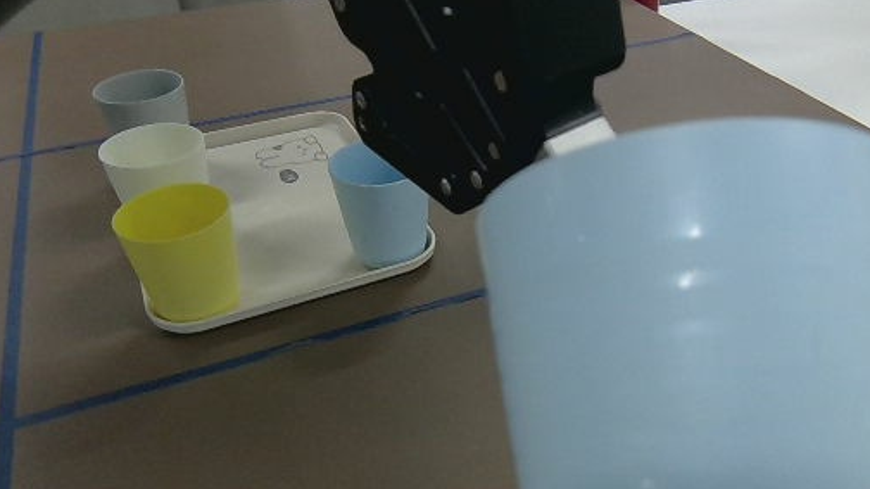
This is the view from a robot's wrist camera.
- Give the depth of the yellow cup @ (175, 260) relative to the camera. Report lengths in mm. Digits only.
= 531
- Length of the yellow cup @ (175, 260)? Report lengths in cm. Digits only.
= 9.7
